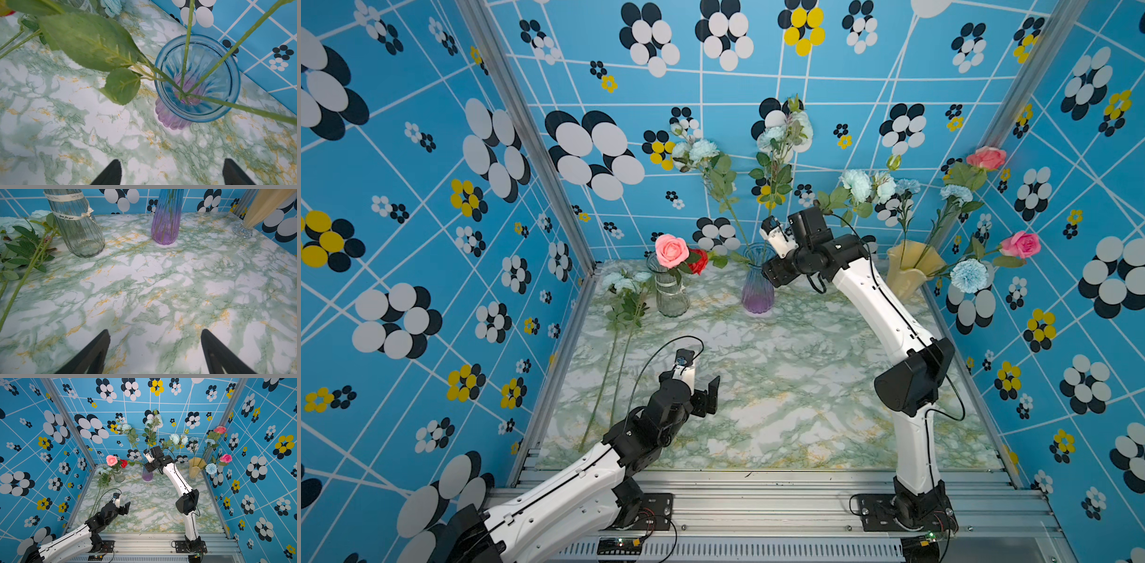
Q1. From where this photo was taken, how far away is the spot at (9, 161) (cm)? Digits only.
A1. 34.8

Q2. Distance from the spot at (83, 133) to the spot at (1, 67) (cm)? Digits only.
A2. 25.9

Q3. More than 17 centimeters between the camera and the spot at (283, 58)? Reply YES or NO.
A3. YES

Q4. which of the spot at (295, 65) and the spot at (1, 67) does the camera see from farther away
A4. spot at (1, 67)

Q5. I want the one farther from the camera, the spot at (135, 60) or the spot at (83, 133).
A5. spot at (83, 133)

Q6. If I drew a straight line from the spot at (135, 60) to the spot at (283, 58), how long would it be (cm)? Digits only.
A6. 36.0

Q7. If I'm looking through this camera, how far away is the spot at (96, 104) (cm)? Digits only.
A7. 37.5

